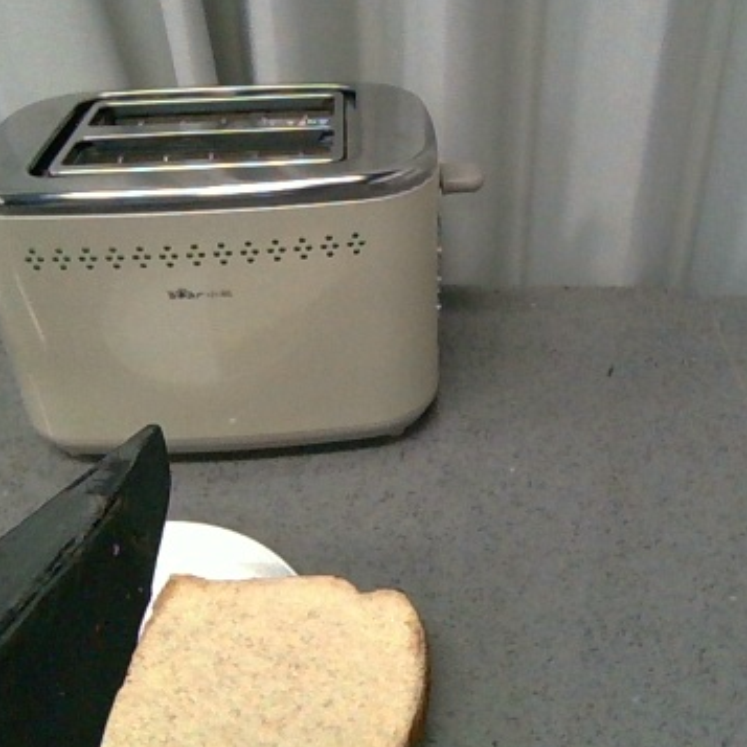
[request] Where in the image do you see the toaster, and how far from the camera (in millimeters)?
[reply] (x=206, y=275), 426 millimetres
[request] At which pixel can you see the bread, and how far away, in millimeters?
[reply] (x=281, y=670), 353 millimetres
